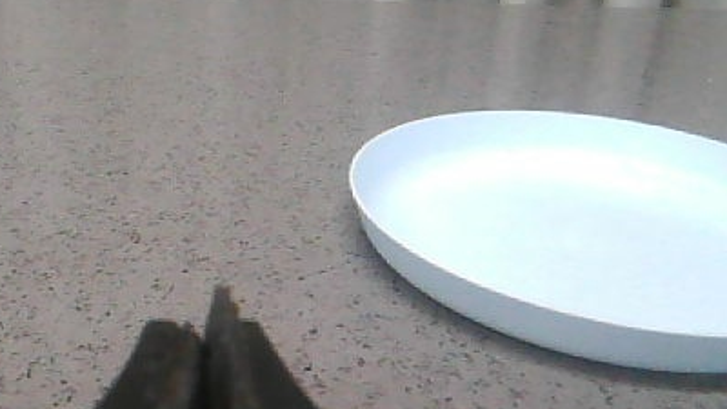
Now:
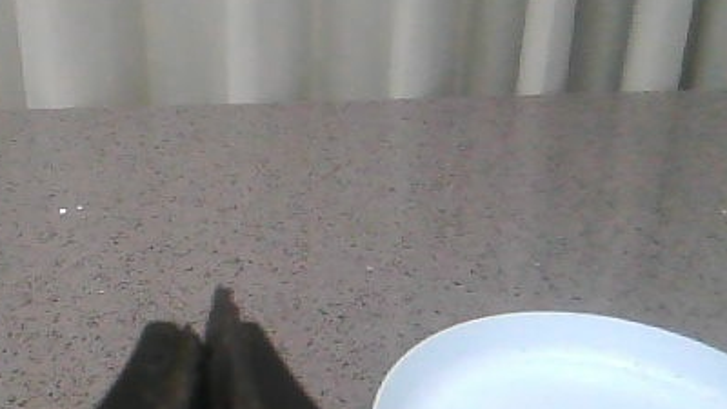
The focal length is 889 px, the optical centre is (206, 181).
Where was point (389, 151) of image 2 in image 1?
[372, 32]
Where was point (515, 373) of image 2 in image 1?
[500, 168]
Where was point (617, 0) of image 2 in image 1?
out of view
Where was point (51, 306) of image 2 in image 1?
[12, 109]
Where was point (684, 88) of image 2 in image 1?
[668, 5]
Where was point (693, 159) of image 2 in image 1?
[678, 47]
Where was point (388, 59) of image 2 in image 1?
out of view
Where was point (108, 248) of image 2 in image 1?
[76, 76]
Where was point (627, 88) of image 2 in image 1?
[611, 5]
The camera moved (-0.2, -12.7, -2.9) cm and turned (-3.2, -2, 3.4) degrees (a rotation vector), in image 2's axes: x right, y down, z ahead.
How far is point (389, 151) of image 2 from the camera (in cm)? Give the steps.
In image 1: (372, 32)
Lens distortion: small
Corrected for the turn = (372, 32) rotated by (3.2, 2, -3.4) degrees = (396, -32)
Disparity in y = -32 - 151 = -183 px
Pixels from centre = -32 - 181 = -213 px
Depth = (focal length * move down - pixels from centre * move ahead) / disparity = (889 * (-12.7) - (-213) * (-2.9)) / (-183) = (-11290.3 - 617.7) / (-183) = -11908 / (-183) = 65.1 cm
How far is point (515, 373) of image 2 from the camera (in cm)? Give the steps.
In image 1: (500, 168)
Lens distortion: small
Corrected for the turn = (500, 168) rotated by (3.2, 2, -3.4) degrees = (533, 99)
Disparity in y = 99 - 373 = -274 px
Pixels from centre = 99 - 181 = -82 px
Depth = (focal length * move down - pixels from centre * move ahead) / disparity = (889 * (-12.7) - (-82) * (-2.9)) / (-274) = (-11290.3 - 237.8) / (-274) = -11528.1 / (-274) = 42.1 cm
